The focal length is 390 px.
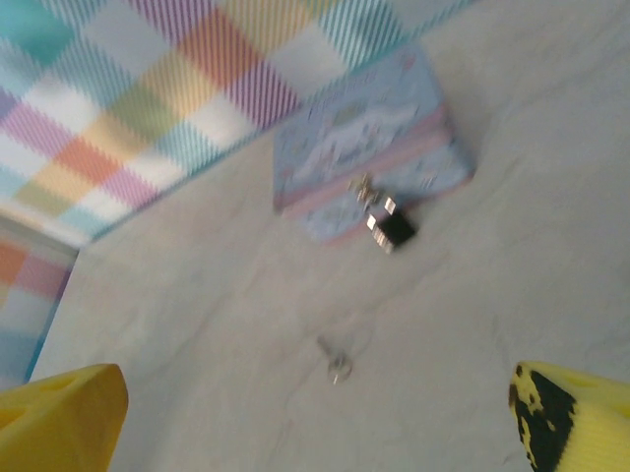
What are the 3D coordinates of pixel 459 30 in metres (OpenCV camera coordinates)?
(0.171, -0.237, 0.440)

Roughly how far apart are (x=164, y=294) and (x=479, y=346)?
439 millimetres

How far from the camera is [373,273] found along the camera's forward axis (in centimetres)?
35.5

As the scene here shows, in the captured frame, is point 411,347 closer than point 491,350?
No

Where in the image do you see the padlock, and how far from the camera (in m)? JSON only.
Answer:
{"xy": [391, 229], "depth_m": 0.342}

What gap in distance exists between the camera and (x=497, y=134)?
34.4 centimetres

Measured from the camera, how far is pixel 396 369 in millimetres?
300

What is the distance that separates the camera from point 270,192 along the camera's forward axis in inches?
20.37

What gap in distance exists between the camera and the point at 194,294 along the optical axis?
514 mm

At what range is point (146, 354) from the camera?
0.518m

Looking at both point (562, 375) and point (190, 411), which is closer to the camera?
point (562, 375)

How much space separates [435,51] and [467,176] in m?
0.200

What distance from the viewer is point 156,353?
1.657ft

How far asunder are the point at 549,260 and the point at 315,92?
0.423 meters

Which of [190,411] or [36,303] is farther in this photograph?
[36,303]

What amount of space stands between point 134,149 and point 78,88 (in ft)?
0.416

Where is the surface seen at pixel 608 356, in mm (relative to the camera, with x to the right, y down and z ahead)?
(176, 70, 226)

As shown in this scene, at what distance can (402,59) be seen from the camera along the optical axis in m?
0.351
